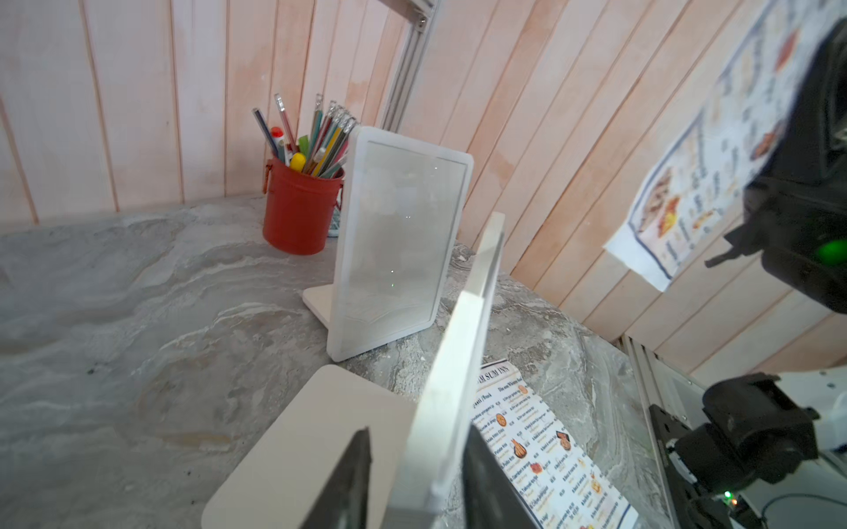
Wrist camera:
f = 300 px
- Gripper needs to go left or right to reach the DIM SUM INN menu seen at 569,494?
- right
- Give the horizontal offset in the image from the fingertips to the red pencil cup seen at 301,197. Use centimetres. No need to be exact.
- 15 centimetres to the left
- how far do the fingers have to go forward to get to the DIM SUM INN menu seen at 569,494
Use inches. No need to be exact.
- about 5 inches
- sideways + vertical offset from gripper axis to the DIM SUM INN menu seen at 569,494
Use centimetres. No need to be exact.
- 16 centimetres to the right, 25 centimetres down
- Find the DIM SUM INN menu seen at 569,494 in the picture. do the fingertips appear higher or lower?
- higher
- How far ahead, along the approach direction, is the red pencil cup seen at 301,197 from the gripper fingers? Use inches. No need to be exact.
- about 12 inches
